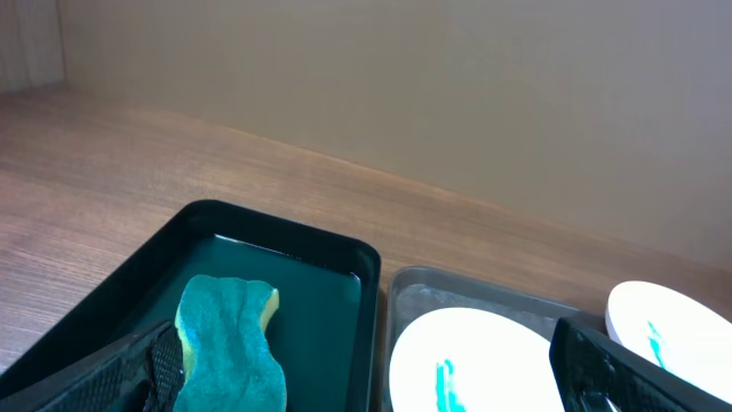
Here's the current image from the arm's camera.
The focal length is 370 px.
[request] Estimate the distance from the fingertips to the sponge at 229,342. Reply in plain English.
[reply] It's 0.175 m.
